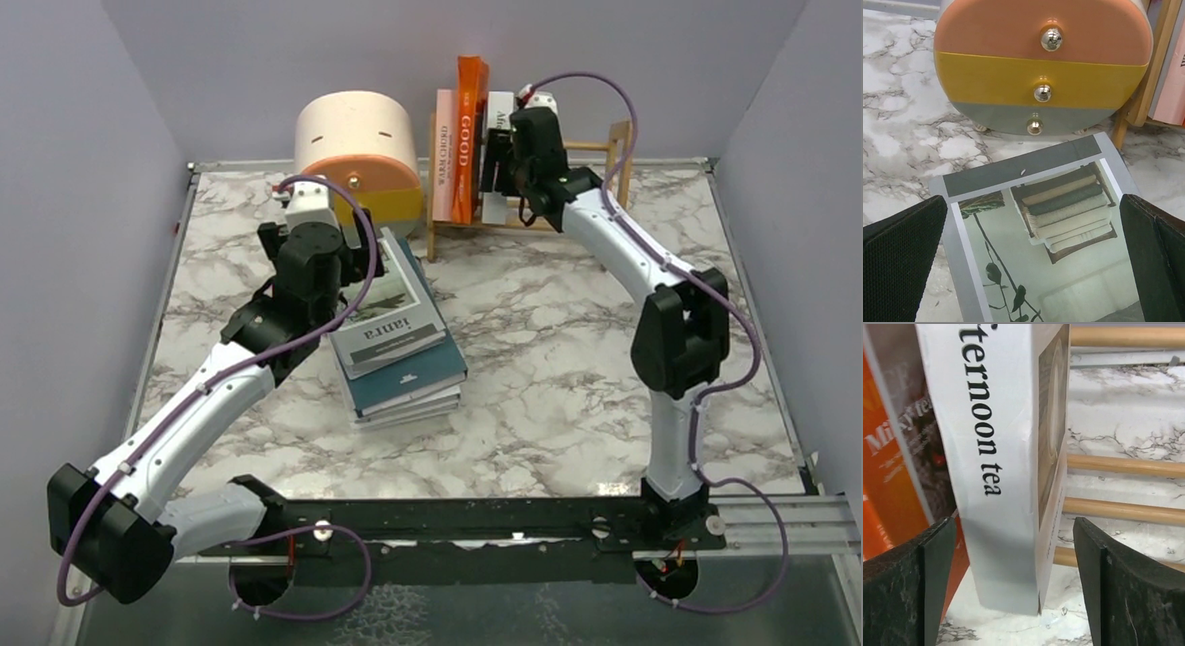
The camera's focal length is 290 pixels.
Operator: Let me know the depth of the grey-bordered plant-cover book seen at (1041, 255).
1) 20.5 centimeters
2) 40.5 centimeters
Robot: 1
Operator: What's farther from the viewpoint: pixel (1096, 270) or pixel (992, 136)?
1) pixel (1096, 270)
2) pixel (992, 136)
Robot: 2
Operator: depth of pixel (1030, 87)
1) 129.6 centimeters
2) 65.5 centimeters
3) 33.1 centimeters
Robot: 3
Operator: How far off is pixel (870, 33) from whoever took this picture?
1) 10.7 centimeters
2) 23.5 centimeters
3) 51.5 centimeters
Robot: 3
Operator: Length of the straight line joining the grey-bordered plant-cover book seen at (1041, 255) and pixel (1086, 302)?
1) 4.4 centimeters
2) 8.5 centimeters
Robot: 1
